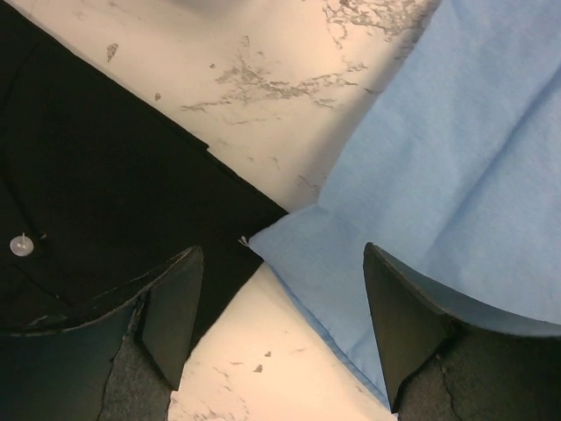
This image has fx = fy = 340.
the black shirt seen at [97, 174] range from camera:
20.4 cm
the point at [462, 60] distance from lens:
21.6 cm
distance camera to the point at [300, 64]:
21.5 cm
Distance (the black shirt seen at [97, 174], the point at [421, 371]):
19.8 cm
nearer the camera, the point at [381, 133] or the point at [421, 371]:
the point at [421, 371]
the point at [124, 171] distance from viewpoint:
20.5 cm
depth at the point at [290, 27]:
21.1 cm
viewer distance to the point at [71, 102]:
19.6 cm
